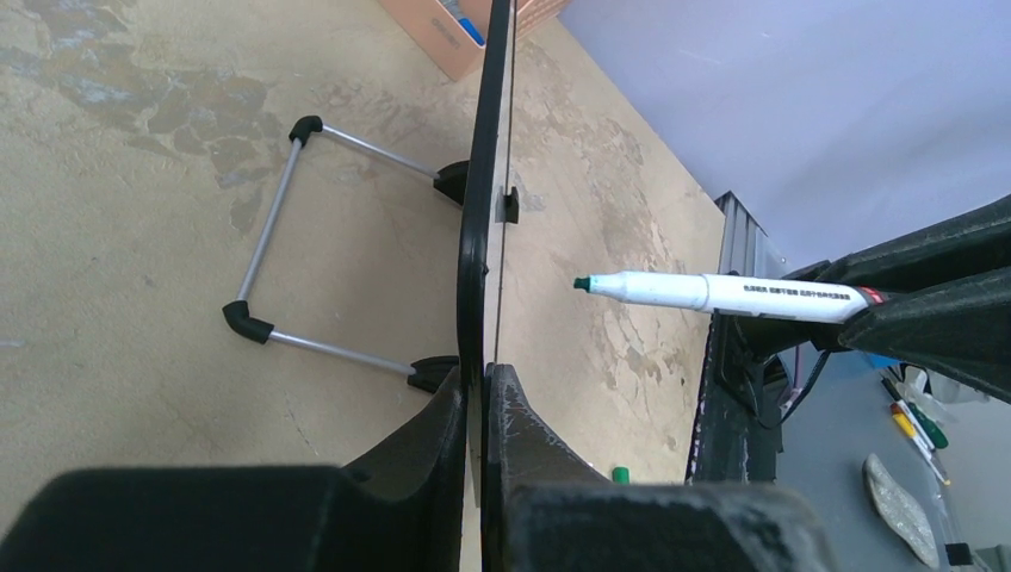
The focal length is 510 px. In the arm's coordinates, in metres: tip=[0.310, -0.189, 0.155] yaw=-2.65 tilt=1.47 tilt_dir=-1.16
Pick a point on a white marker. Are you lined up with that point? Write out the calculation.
White marker: at (707, 292)
Spot straight below the gripper: (317, 484)
Offset right in the image ≈ 0.026 m
Offset up in the image ≈ 0.006 m
Image right, in the arm's axes = (cos(yaw), sin(yaw)) = (cos(-2.65), sin(-2.65)) = (-0.882, -0.472)
Image up, in the arm's axes = (-sin(yaw), cos(yaw)) = (0.472, -0.882)
Move = offset right × image right + offset up × image up = 0.026 × (-0.882, -0.472) + 0.006 × (0.472, -0.882) = (-0.020, -0.018) m
New position = tip + move = (0.310, -0.189) + (-0.020, -0.018) = (0.290, -0.207) m
Length of the move = √((-0.020)² + (-0.018)²) = 0.027 m
Lined up (within 0.02 m)? 0.027 ≥ 0.02, so no
